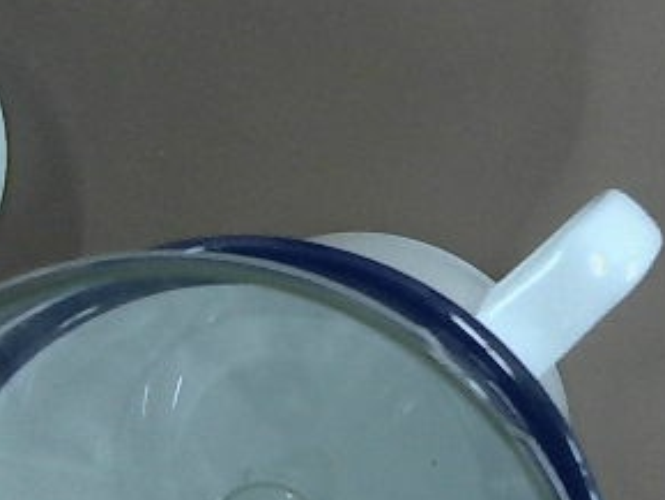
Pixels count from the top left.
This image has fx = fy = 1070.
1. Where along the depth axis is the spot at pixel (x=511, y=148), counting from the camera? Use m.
That's 0.240 metres.
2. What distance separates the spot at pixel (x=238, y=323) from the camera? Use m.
It's 0.190 metres away.
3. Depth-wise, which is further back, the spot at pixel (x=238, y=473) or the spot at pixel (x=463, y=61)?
The more distant is the spot at pixel (x=463, y=61).
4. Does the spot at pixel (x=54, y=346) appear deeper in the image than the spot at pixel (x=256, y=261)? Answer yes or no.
Yes
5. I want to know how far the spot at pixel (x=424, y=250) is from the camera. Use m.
Maybe 0.244 metres.
